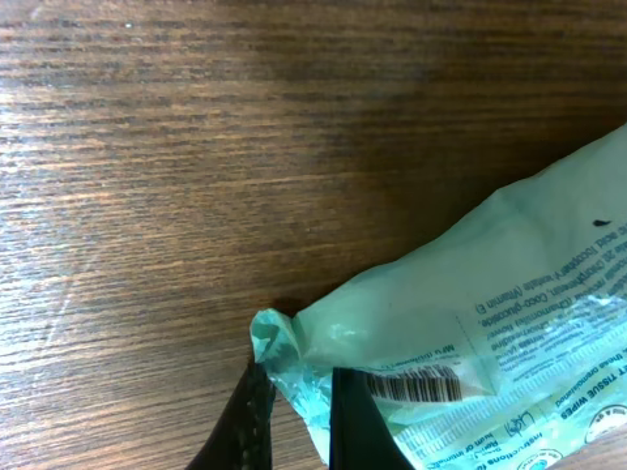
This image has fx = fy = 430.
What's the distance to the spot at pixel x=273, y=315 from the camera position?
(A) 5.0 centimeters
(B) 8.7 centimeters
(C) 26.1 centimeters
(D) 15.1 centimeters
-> (B)
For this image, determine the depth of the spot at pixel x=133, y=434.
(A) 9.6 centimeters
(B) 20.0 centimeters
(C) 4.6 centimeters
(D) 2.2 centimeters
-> (A)
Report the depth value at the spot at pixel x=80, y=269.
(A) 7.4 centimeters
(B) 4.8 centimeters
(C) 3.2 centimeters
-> (A)
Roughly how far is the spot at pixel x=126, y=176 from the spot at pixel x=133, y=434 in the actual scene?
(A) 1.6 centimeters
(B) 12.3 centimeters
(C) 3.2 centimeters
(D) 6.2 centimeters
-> (D)
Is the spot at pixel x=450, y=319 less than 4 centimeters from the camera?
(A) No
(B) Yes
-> (A)
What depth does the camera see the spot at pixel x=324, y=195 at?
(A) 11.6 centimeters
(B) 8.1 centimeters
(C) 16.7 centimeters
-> (B)
